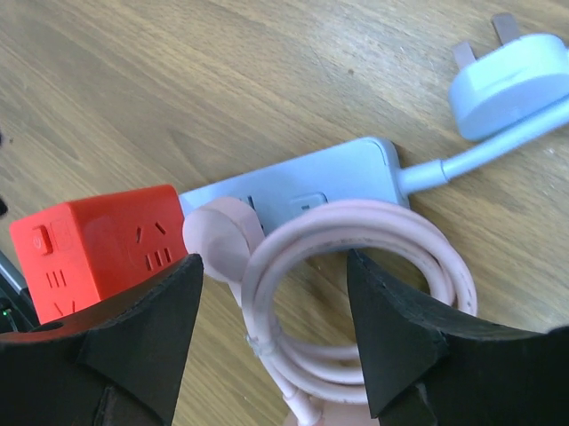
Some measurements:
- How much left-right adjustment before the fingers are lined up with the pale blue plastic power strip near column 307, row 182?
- Best guess: 1.4 centimetres right.
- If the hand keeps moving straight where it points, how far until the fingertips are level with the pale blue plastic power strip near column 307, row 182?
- The pale blue plastic power strip near column 307, row 182: 2.8 centimetres.
